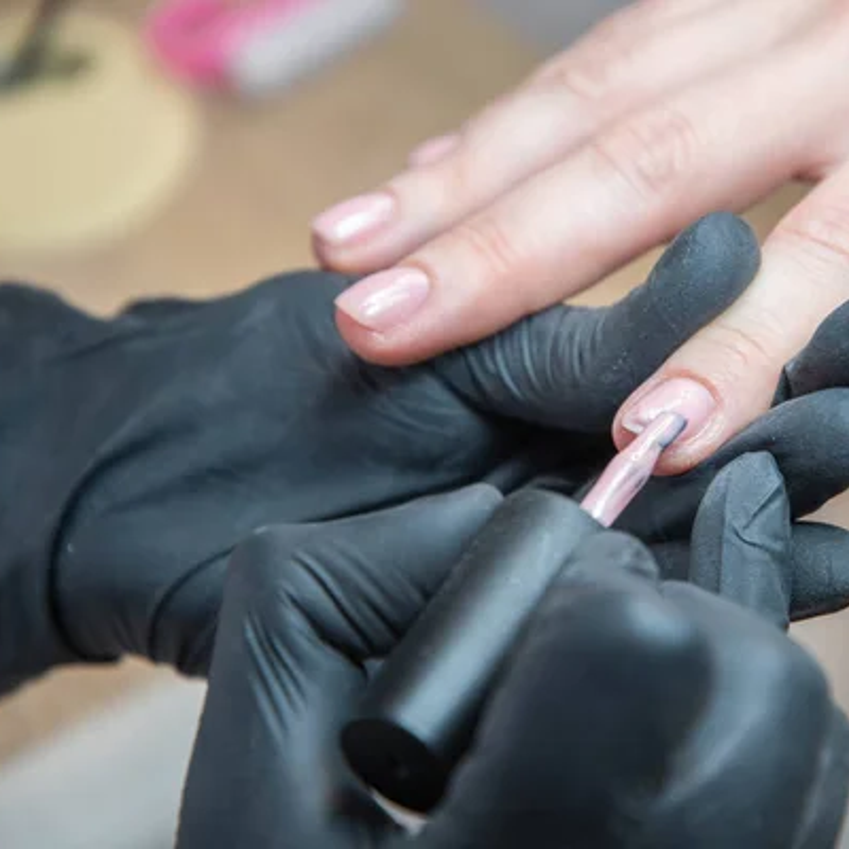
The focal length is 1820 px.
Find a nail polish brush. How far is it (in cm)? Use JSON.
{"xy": [482, 627], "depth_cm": 26.3}
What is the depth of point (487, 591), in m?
0.265
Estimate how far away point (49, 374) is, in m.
0.379
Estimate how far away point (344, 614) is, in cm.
28.8
